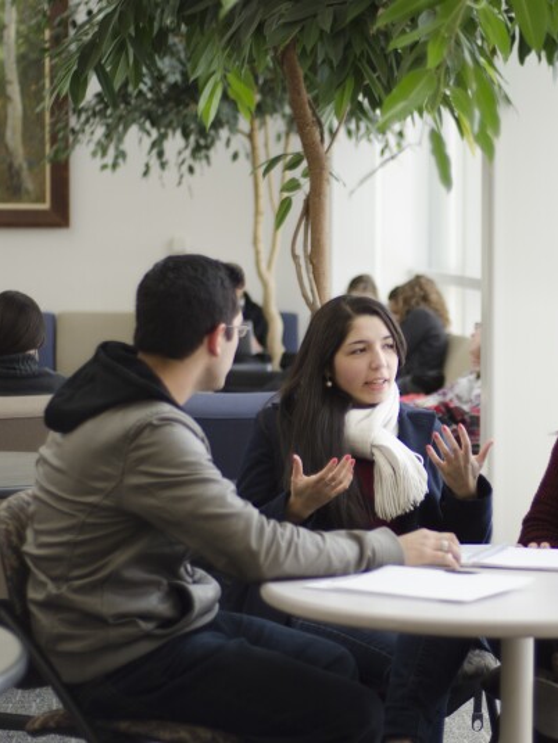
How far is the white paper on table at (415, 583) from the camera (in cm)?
366.9
